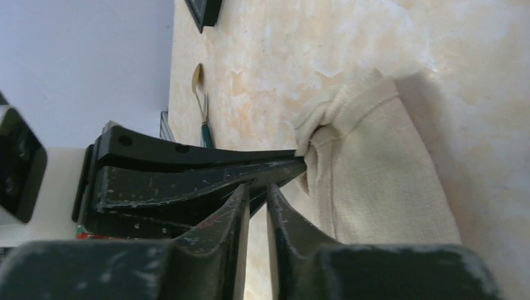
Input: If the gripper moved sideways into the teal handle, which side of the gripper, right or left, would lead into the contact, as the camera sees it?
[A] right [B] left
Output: [B]
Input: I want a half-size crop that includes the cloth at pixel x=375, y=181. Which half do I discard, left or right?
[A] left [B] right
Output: [A]
